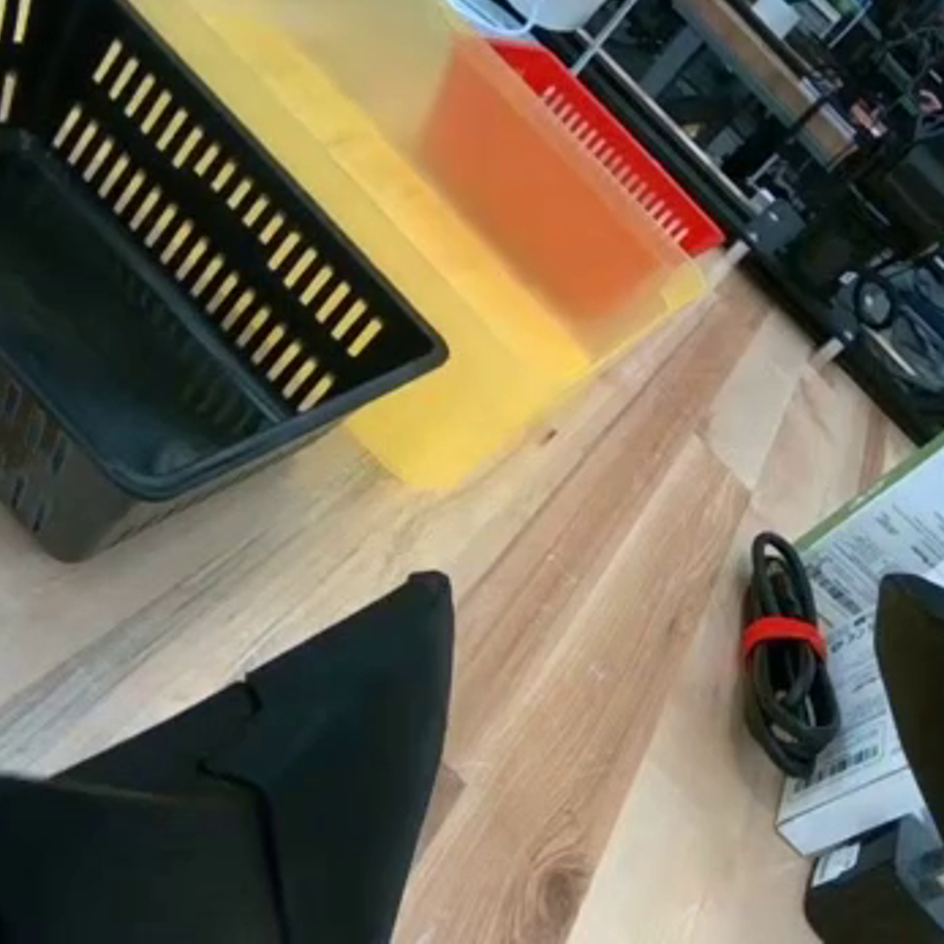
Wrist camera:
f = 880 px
Question: Compared with panning left, does panning the camera right carry less or more chance of the black basket @ (x=23, y=205) blocking the middle of the view?
Answer: less

Question: If the picture stays fixed, which way must the frame move to put the black basket @ (x=23, y=205) in the centre, left or right?
Answer: left

